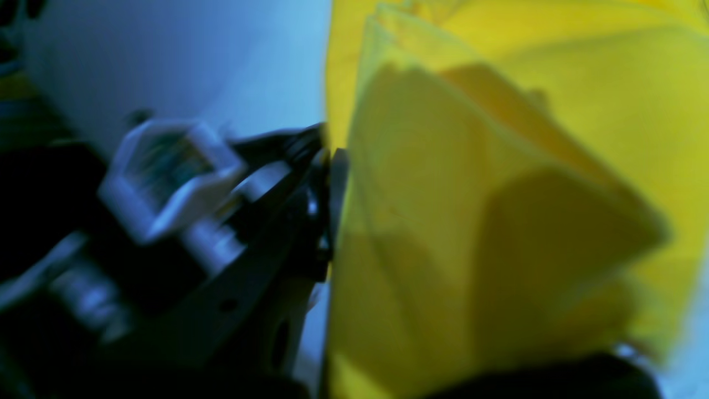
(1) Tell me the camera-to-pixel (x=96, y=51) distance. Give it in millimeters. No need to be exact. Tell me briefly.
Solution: 372 mm from the camera.
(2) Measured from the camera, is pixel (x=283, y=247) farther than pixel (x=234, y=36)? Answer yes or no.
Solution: No
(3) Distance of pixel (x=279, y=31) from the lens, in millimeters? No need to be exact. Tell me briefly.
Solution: Pixel (x=279, y=31) sits about 245 mm away.
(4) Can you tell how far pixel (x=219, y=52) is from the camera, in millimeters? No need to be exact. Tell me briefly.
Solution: Depth: 279 mm.
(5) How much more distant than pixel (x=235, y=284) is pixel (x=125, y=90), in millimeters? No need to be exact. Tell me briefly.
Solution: Roughly 297 mm.
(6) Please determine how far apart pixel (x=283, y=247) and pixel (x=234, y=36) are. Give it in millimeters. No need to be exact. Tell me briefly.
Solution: It's about 265 mm.
